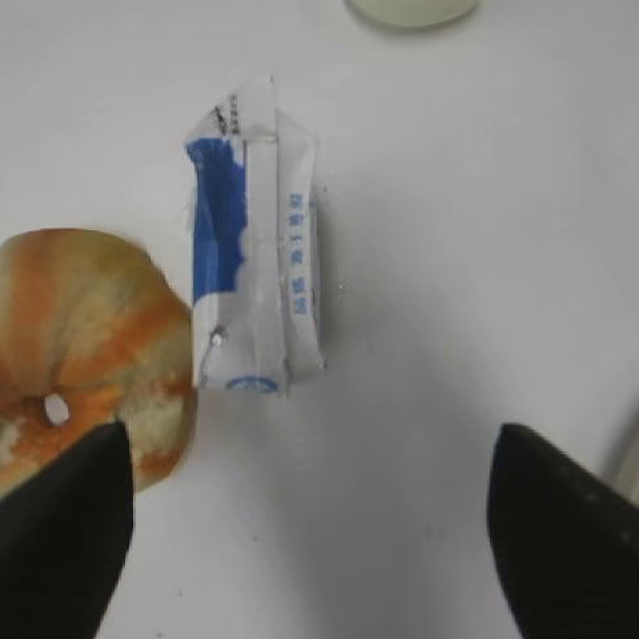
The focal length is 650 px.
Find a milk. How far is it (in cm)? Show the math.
Location: (253, 254)
Edge pixels: (249, 85), (259, 392)
Apparent size = √((259 - 249)² + (392 - 85)²) = 307 px
Actual size ≈ 7.6 cm
Depth = focal length × actual size / apparent size = 650 × 7.6 / 307 = 16.1 cm
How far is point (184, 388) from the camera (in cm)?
23.0
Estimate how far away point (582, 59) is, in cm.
27.1
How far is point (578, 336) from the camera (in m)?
0.27
